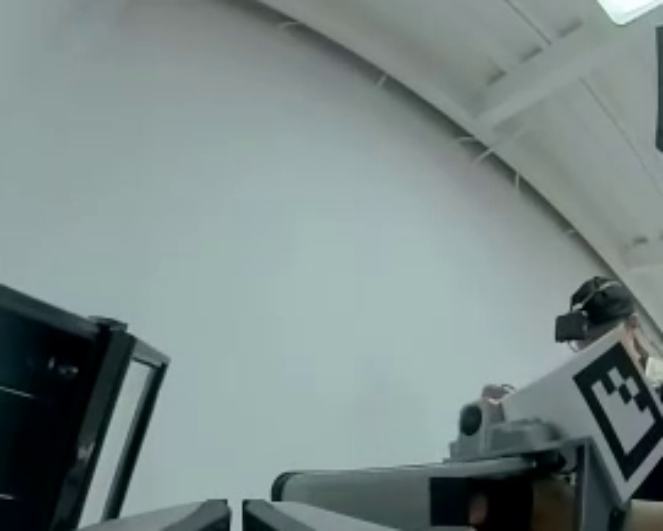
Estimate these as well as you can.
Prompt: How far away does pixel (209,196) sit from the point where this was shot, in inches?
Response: Approximately 54.0 in.

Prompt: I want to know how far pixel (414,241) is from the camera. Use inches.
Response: It's 73.4 in away.

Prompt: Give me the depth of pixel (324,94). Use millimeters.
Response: Somewhere near 1779 mm.

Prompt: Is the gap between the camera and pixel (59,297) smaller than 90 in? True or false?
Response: True

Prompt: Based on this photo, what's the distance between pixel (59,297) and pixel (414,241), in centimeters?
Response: Best guess: 157.4 cm.

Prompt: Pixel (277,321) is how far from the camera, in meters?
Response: Approximately 1.414 m.

